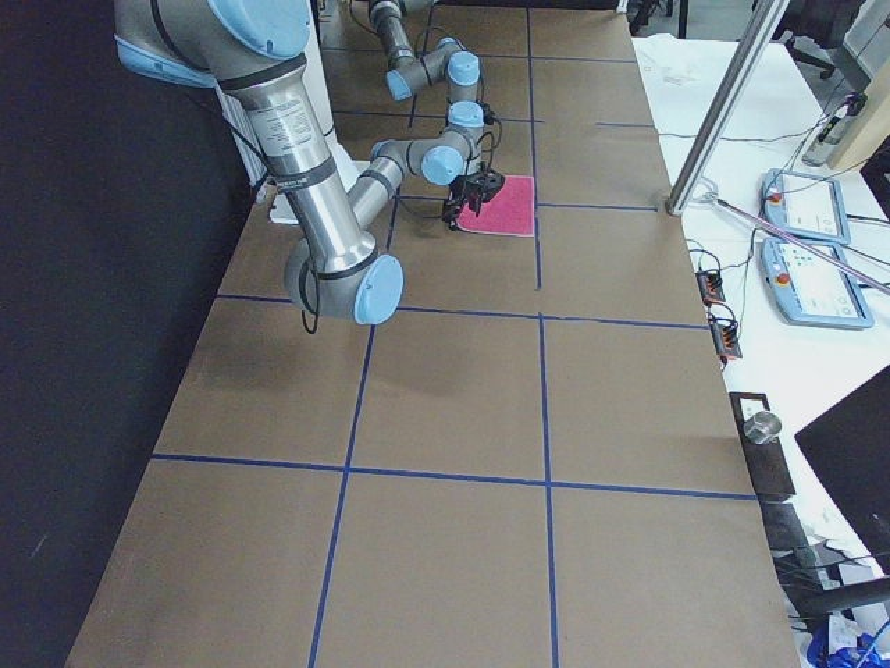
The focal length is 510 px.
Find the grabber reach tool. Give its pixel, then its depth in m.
(704, 191), 1.628 m
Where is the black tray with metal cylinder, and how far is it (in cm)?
(768, 462), 106.6 cm
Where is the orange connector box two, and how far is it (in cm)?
(723, 330), 129.2 cm
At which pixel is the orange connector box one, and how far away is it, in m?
(711, 284), 1.373 m
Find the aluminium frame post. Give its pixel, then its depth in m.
(701, 152), 1.262 m
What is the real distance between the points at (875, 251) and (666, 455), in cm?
106.2
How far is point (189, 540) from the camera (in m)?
0.944
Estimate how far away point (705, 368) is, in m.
1.154
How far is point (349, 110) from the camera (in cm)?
172.1
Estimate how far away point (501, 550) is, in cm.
93.6
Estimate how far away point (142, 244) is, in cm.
109.4
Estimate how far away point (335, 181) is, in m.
0.741
